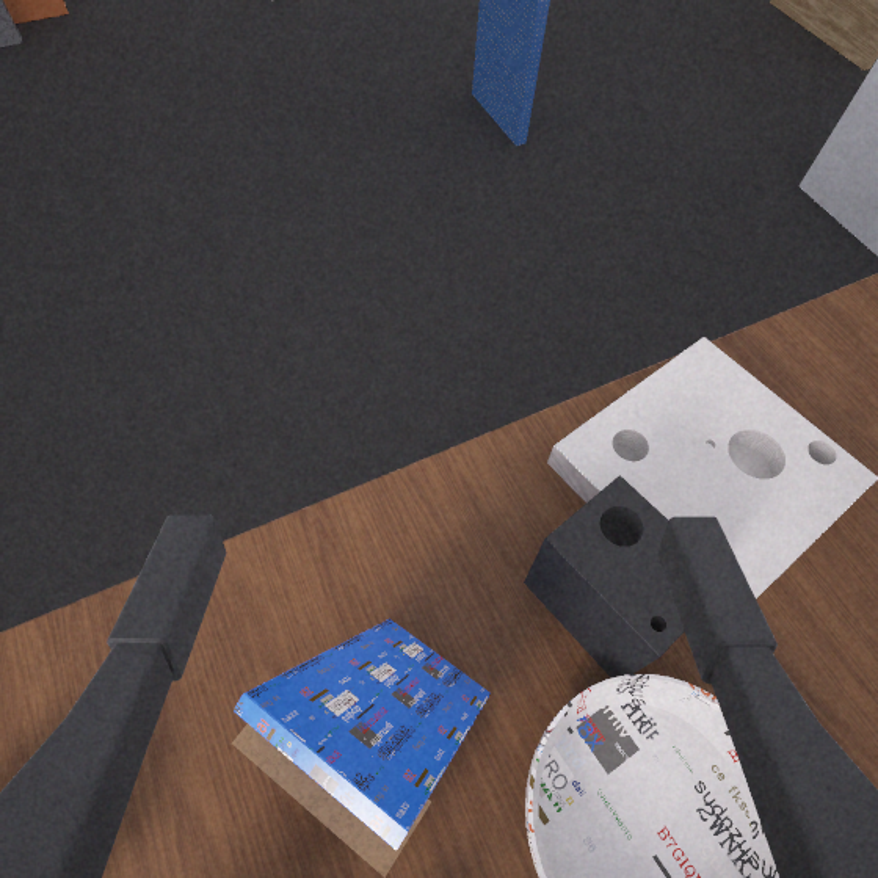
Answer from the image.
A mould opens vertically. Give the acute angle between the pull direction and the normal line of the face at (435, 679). 61 degrees
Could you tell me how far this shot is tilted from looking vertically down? 30 degrees
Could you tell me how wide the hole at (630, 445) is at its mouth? 26 mm
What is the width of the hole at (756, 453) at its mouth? 40 mm
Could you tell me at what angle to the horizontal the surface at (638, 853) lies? 0 degrees
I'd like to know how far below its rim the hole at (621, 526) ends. 17 mm
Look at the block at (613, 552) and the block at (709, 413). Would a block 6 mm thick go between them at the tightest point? yes
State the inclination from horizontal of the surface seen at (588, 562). 0 degrees
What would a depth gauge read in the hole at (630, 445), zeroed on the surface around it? 23 mm
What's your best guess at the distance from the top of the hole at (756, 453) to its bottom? 22 mm
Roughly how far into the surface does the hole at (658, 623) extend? 14 mm
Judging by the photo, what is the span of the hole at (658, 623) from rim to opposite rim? 8 mm
